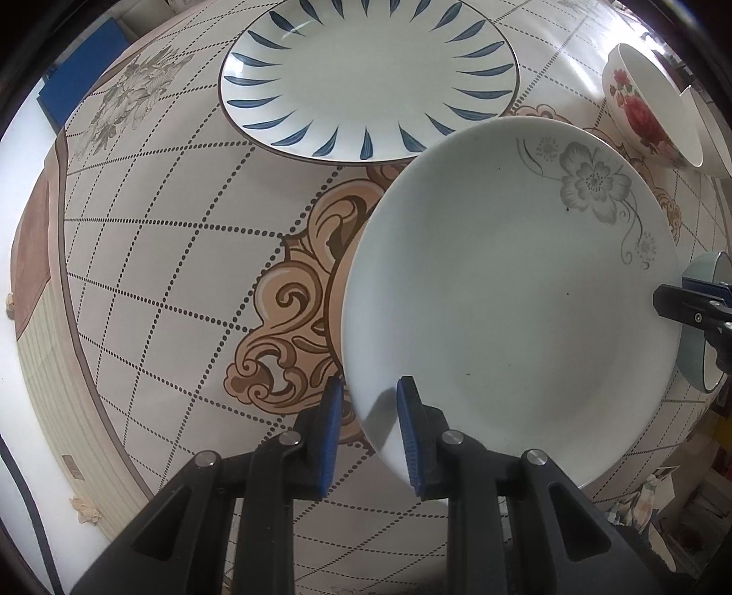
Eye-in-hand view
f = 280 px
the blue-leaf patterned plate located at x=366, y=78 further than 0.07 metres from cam yes
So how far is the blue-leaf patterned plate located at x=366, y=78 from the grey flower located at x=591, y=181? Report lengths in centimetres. They're about 14.9 centimetres apart.
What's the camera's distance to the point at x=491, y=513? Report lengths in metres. About 0.045 metres.
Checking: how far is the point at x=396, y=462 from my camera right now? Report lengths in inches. I'd say 4.6 inches.
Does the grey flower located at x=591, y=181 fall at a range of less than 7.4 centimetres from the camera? no
